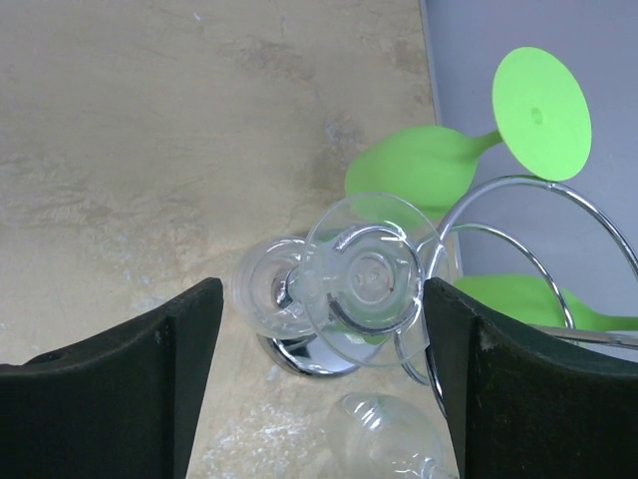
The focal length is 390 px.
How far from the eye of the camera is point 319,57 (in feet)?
1.424

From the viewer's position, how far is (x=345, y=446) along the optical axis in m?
0.300

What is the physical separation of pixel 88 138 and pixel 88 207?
0.194 ft

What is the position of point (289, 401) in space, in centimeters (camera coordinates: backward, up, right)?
(-37.7, -15.1, -3.5)

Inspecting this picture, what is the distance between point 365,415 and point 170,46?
0.368 meters

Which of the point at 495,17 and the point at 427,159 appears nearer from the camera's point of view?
the point at 427,159

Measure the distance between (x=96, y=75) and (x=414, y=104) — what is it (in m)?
0.345

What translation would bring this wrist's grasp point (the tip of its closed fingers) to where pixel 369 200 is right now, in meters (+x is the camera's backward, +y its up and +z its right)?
(-0.009, 0.034, 0.019)

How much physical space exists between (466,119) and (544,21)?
0.136m

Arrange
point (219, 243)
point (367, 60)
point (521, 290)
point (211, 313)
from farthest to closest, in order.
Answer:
point (367, 60)
point (219, 243)
point (521, 290)
point (211, 313)

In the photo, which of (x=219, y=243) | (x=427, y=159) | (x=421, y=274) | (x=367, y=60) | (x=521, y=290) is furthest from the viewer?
(x=367, y=60)

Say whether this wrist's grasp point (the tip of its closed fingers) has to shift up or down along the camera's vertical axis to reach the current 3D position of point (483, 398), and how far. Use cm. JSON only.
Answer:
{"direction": "down", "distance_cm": 2.1}

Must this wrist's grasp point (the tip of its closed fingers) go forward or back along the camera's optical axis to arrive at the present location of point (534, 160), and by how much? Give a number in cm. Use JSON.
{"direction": "forward", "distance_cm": 5.1}

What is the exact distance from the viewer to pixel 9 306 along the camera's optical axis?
29.2 cm

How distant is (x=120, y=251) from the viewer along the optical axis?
329mm

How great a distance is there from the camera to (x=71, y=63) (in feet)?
1.076

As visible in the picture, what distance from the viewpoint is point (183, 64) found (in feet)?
1.211

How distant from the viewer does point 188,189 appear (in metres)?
0.359

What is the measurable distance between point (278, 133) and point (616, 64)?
33.0cm

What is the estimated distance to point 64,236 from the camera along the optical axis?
1.026 feet

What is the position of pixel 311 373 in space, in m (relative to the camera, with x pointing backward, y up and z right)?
(-0.374, -0.123, -0.013)

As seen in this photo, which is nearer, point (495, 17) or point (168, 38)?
point (168, 38)

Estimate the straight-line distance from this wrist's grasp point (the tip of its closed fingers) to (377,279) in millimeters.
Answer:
23

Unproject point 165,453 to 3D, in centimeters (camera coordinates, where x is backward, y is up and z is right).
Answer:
(-9.6, -5.2, -4.0)

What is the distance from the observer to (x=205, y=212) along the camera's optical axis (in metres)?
0.363

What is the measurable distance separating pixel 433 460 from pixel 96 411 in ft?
0.798

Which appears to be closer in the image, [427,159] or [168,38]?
[427,159]
